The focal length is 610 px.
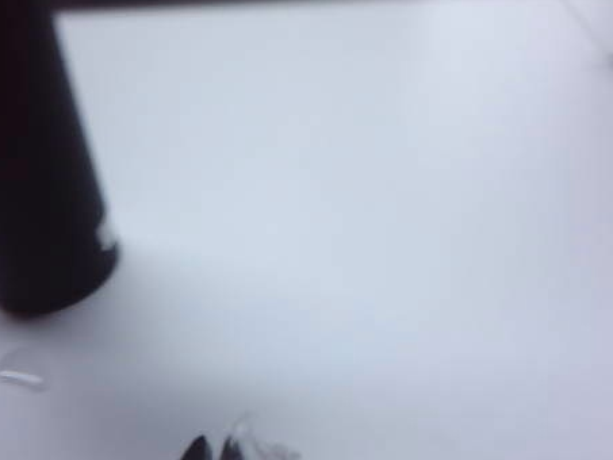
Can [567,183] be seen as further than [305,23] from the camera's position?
No

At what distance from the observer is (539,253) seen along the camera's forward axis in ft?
0.998

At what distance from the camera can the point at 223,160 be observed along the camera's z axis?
38.0 centimetres

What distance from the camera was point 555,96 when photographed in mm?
422

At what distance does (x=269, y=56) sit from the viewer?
0.495 metres

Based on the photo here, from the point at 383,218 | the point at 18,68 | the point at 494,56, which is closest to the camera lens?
the point at 18,68

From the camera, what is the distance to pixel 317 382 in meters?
0.252

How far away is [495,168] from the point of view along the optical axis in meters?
0.360

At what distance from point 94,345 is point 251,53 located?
1.009 feet

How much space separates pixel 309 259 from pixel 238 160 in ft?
0.336

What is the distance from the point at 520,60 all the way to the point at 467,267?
0.237m

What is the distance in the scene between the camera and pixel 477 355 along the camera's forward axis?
26.0 centimetres

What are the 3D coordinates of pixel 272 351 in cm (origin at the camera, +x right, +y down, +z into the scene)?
(-1.5, 5.1, 26.4)

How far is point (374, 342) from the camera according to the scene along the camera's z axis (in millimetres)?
266

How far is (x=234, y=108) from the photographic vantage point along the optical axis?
431 mm

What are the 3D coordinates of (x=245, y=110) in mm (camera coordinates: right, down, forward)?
(-43, -84, 428)

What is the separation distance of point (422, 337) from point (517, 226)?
0.299 ft

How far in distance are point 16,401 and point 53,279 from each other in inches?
2.15

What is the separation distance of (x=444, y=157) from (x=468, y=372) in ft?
0.510

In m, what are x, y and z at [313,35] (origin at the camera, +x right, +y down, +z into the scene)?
(0.006, -0.167, 0.523)

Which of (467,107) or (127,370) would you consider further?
(467,107)

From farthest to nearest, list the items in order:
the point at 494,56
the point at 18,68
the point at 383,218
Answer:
the point at 494,56
the point at 383,218
the point at 18,68

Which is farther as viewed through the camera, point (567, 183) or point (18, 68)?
point (567, 183)
